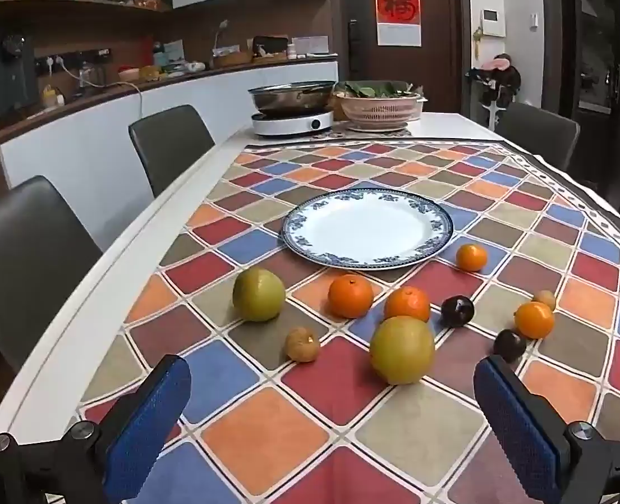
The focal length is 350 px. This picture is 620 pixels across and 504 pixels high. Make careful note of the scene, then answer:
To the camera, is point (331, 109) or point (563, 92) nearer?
point (331, 109)

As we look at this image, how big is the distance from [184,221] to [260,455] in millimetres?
404

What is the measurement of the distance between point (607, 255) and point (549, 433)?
443mm

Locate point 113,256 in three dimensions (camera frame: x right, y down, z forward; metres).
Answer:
(-0.288, 0.005, 0.447)

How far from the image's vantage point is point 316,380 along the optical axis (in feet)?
0.810

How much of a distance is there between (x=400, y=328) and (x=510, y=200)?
402 mm

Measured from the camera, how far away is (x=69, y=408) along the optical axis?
0.731ft

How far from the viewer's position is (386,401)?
224 mm

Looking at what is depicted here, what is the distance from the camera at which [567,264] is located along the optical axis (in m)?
0.331

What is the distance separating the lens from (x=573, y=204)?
47.4 cm

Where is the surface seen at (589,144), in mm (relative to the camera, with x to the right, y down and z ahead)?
(1774, -710, 1589)

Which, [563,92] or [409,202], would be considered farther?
[563,92]

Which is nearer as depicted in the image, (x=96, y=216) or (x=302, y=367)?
(x=302, y=367)

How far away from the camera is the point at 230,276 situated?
377 mm

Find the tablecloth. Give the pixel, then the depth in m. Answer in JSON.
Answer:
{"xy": [280, 440], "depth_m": 0.204}

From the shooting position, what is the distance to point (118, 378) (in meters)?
0.254

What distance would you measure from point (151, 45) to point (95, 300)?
236.5cm

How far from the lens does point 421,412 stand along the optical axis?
0.210 metres
